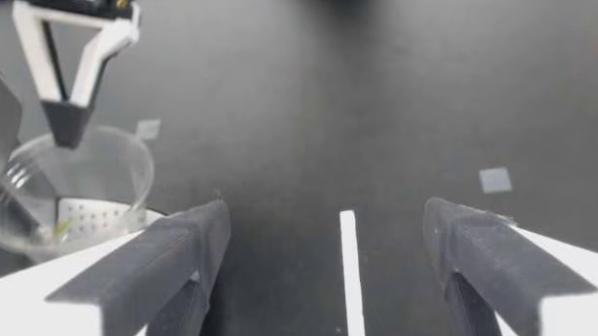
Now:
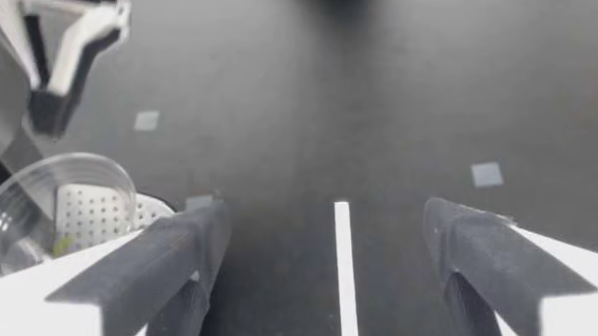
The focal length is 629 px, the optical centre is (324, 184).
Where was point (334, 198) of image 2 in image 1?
[339, 206]
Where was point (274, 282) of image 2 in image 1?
[280, 292]
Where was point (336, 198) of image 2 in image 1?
[341, 206]
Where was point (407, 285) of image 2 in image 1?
[414, 294]
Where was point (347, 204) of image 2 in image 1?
[353, 213]
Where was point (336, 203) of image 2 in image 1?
[342, 212]
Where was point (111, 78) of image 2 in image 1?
[112, 84]
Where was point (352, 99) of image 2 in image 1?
[355, 103]
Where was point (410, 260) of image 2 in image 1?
[417, 269]
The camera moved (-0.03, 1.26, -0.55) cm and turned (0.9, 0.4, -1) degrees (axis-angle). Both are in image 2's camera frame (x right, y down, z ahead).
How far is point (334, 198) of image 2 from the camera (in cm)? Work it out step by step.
Same point in image 1: (339, 206)
Lens distortion: small
With the camera's turn undone = (339, 206) rotated by (-0.9, -0.4, 1) degrees = (334, 216)
Disparity in y = 216 - 198 = 18 px
Pixels from centre = 216 - 184 = 32 px
Depth = (focal length * move down - pixels from centre * move ahead) / disparity = (629 * 1.26 - 32 * (-0.55)) / 18 = (792.54 - (-17.6)) / 18 = 810.14 / 18 = 45.0 cm
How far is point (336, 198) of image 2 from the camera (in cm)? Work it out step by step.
Same point in image 1: (341, 206)
Lens distortion: small
With the camera's turn undone = (341, 206) rotated by (-0.9, -0.4, 1) degrees = (336, 216)
Disparity in y = 216 - 198 = 18 px
Pixels from centre = 216 - 184 = 32 px
Depth = (focal length * move down - pixels from centre * move ahead) / disparity = (629 * 1.26 - 32 * (-0.55)) / 18 = (792.54 - (-17.6)) / 18 = 810.14 / 18 = 45.0 cm
